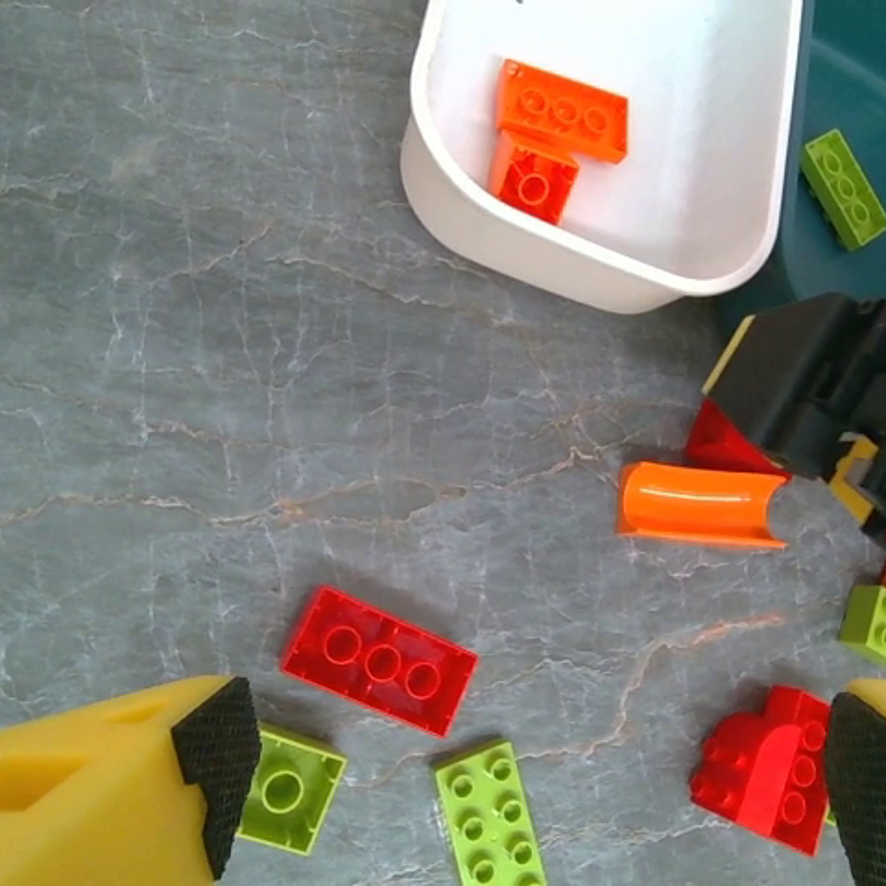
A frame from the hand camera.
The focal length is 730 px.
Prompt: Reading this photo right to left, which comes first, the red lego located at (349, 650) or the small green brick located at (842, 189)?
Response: the small green brick

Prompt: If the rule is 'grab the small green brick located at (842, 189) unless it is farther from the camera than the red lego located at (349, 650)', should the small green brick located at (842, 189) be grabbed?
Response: no

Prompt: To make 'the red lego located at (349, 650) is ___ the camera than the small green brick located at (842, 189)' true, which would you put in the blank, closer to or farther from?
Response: closer to

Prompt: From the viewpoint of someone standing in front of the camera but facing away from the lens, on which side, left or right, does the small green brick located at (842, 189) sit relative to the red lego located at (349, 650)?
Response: right

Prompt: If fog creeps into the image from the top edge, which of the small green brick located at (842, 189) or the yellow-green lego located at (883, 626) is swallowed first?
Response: the small green brick

